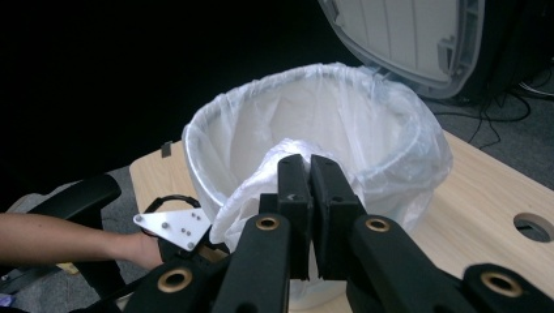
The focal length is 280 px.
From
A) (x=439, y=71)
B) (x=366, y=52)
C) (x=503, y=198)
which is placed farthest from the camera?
(x=503, y=198)

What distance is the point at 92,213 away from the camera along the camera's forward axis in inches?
20.21

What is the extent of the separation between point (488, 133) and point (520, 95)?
0.416 metres

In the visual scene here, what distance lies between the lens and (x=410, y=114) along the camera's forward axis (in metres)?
0.249

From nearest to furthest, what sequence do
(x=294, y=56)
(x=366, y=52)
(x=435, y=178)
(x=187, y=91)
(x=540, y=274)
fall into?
1. (x=435, y=178)
2. (x=366, y=52)
3. (x=540, y=274)
4. (x=187, y=91)
5. (x=294, y=56)

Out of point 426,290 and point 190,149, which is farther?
point 190,149

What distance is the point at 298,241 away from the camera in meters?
0.079

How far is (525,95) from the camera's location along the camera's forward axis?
1591 mm

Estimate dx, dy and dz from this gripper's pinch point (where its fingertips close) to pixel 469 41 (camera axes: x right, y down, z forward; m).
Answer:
(0.110, -0.080, 0.060)

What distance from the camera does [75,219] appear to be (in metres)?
0.494

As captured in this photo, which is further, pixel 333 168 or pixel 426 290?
pixel 333 168

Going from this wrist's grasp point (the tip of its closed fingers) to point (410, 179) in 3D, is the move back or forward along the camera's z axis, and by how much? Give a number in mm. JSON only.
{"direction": "forward", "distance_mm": 110}

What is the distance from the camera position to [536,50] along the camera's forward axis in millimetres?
1463

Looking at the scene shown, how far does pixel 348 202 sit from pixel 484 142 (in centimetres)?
166.4

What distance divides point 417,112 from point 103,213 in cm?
155.4

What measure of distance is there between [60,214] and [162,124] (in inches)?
36.29

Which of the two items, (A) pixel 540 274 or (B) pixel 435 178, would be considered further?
(A) pixel 540 274

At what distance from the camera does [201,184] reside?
22.4cm

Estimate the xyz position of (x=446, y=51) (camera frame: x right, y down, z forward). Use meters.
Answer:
(0.115, -0.072, 0.191)

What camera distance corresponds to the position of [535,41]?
54.89 inches

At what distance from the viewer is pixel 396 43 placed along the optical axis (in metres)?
0.251

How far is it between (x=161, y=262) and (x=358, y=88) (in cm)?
33.4

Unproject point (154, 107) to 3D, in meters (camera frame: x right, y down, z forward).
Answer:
(-0.553, -0.229, 1.292)

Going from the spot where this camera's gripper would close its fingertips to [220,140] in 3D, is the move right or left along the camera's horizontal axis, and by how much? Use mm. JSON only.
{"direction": "left", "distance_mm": 71}

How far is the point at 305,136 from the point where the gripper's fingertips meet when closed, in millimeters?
292

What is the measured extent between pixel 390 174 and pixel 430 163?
4.3 centimetres

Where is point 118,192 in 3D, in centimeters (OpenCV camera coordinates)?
(-30.3, 6.7, 54.3)
